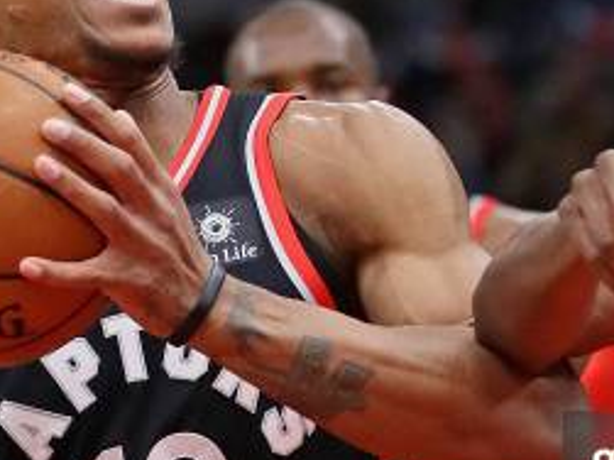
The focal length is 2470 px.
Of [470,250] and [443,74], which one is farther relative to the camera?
[443,74]

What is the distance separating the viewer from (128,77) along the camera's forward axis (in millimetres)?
3915

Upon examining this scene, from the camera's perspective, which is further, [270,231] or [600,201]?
[270,231]

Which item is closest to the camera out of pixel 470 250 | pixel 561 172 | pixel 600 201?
pixel 600 201

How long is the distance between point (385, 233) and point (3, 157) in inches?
26.5

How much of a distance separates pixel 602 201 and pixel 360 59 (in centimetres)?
308

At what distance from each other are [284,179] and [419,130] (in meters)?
0.22

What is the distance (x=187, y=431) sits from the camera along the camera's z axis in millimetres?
3754

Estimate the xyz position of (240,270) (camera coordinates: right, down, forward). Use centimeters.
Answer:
(-10, 6, 375)

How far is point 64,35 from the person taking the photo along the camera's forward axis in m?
3.91

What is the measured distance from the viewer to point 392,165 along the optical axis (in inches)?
148

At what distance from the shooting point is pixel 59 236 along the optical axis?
3275mm

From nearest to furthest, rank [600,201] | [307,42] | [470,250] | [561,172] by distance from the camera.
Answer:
[600,201] < [470,250] < [307,42] < [561,172]

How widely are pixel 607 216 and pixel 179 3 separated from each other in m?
13.9

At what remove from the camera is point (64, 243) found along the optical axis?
328 centimetres

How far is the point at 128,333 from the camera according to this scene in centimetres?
382

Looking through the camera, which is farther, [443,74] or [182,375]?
[443,74]

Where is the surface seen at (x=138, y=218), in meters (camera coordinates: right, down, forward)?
(-0.22, -0.01, 3.26)

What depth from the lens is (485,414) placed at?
3404 mm

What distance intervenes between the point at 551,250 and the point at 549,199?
9225 millimetres

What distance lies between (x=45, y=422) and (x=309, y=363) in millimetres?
577

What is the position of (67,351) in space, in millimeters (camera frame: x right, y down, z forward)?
(-369, 187, 3826)

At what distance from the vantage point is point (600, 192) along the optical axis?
313 centimetres
